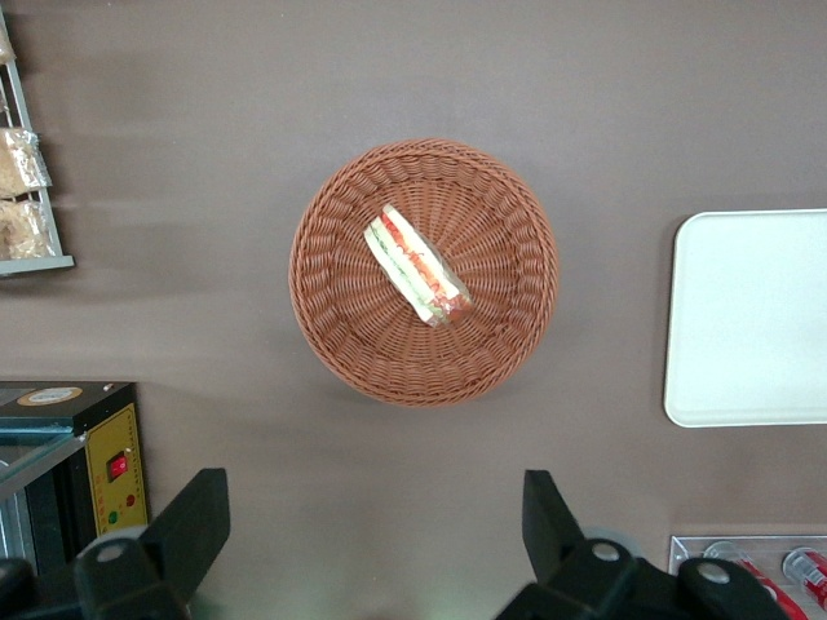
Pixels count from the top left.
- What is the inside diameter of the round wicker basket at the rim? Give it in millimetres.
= 273
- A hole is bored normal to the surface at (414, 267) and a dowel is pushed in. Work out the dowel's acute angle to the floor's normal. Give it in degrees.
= 44
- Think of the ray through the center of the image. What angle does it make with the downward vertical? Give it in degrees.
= 10
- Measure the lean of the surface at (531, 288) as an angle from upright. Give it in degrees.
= 29
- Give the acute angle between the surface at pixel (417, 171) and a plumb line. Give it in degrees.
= 31
